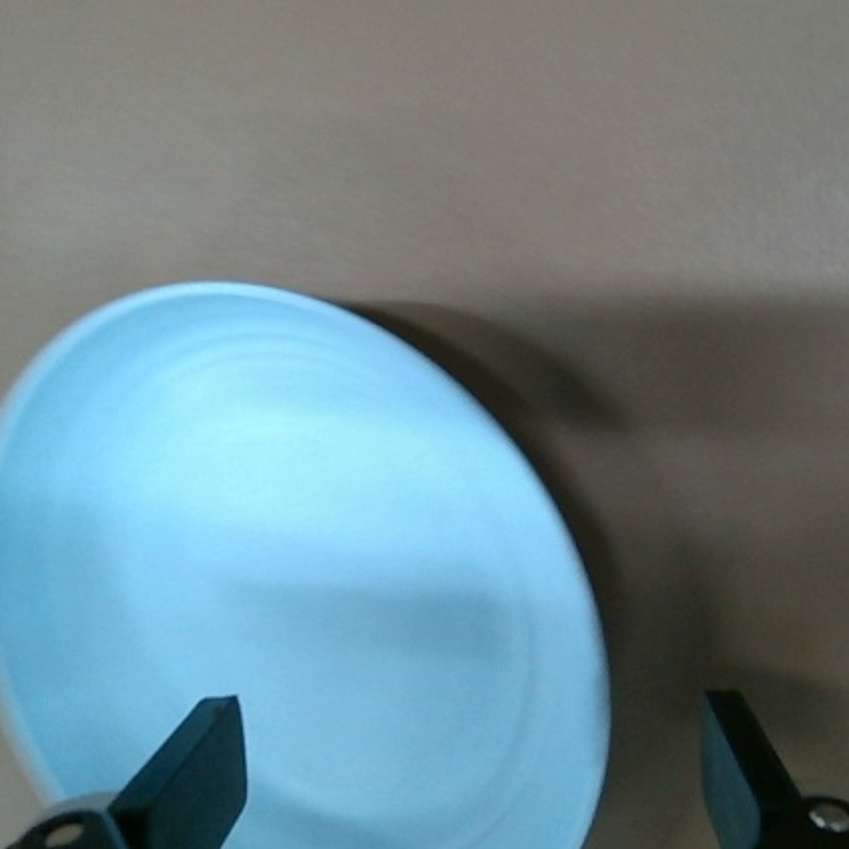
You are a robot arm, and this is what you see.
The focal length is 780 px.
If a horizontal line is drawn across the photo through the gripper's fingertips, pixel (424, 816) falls below it.
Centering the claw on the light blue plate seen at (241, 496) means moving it 3.0 inches to the left and 1.1 inches up.
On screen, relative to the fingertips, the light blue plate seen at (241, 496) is higher.
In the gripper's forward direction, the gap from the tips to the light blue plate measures 3.1 inches.
